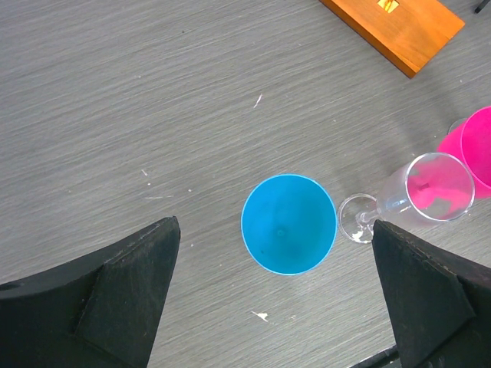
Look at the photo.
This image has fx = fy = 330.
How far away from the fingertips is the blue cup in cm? 25.0cm.
